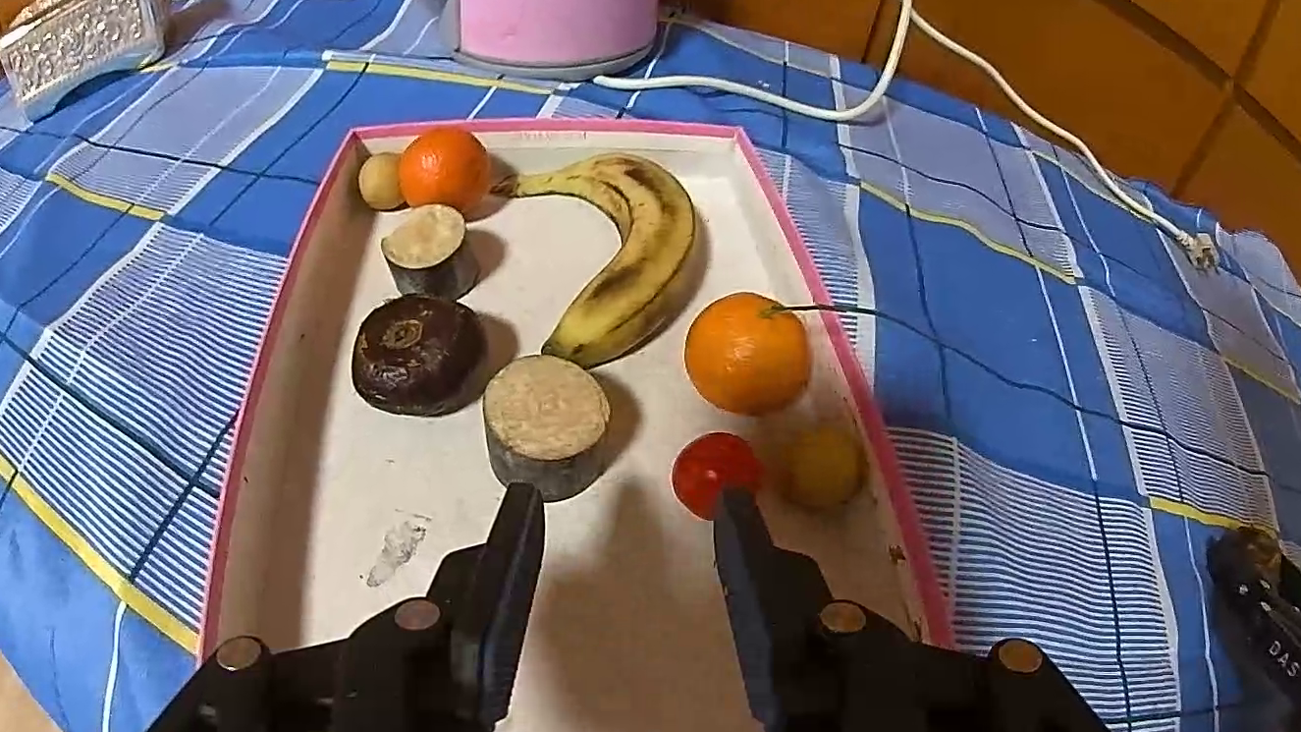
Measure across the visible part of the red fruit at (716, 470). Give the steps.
Physical size: about 2.5 cm
Endpoints: (676, 495), (751, 450)
Apparent size = sqrt((751 - 676)^2 + (495 - 450)^2) = 87 px
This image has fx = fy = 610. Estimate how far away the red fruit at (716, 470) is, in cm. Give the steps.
Depth = focal length * physical size / apparent size = 610 * 2.5 / 87 = 17.5 cm
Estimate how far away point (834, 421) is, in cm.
19.1
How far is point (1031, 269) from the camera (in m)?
0.297
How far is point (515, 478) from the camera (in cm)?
16.4
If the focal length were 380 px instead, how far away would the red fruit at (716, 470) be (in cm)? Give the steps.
Depth = focal length * physical size / apparent size = 380 * 2.5 / 87 = 10.9 cm
